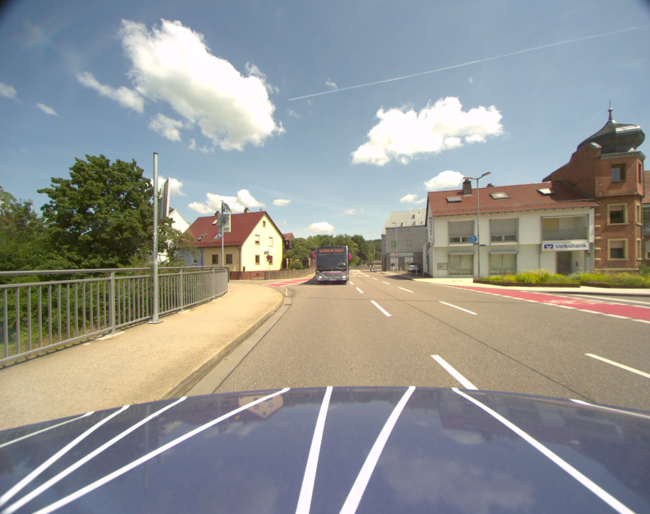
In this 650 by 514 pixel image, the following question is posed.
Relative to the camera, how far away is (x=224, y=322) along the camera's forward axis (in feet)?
21.4

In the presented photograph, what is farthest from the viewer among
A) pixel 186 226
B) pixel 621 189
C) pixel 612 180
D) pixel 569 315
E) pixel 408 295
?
pixel 186 226

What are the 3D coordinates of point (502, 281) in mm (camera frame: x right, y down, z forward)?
(11406, 1579, 15376)

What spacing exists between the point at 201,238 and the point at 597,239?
41855 millimetres

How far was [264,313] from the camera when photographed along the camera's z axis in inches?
299

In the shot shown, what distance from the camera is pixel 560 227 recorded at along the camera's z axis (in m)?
21.5

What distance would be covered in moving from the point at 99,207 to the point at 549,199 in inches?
1455

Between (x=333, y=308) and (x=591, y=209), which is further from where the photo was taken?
(x=591, y=209)

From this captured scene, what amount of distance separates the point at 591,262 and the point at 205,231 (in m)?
41.9

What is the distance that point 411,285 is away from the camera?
18661mm

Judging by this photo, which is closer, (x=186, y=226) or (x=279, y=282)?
(x=279, y=282)

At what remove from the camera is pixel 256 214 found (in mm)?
34564

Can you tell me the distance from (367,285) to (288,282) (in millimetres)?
8562

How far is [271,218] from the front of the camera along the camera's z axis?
3553 centimetres

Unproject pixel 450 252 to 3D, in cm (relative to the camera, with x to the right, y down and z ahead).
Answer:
(1208, -40, 2316)

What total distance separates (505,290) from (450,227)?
1063 cm

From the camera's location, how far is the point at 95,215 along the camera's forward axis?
19.6m

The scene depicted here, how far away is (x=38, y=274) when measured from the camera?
2132 cm

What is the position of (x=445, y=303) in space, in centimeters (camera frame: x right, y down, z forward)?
(491, 188, 971)

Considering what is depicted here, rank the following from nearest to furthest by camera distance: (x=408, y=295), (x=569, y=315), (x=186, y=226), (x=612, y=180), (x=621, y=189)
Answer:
1. (x=569, y=315)
2. (x=408, y=295)
3. (x=621, y=189)
4. (x=612, y=180)
5. (x=186, y=226)

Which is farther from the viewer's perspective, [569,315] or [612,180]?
[612,180]

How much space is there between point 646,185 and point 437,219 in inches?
783

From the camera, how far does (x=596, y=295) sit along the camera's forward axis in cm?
1061
